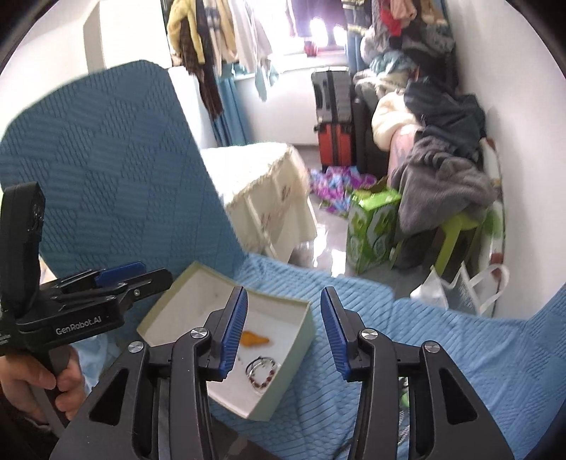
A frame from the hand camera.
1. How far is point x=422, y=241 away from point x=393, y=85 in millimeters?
~898 millimetres.
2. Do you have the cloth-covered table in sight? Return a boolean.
True
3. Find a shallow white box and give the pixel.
x=299, y=340
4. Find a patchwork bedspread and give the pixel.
No patchwork bedspread in this image.
